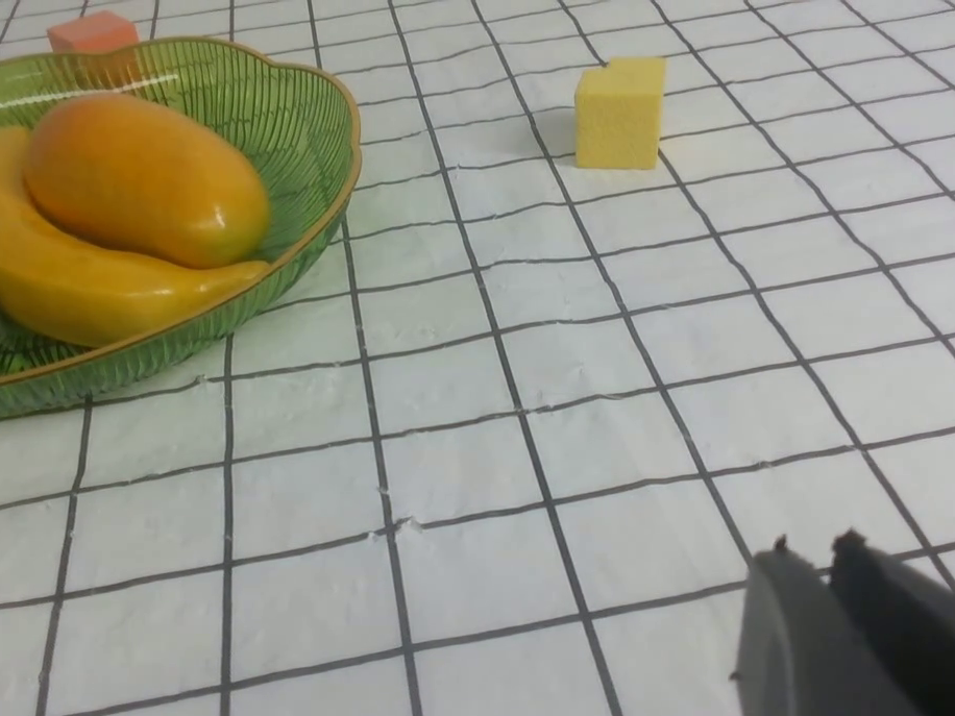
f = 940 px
Physically speaking, which is wider, the mango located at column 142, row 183 or the yellow foam cube located at column 619, row 90? -> the mango
Going by the picture alone, is the grid cloth located at column 383, row 540 up or down from the yellow foam cube located at column 619, row 90? One word. -> down
in the photo, does the grid cloth located at column 383, row 540 have to go down or up to get to the mango? -> up
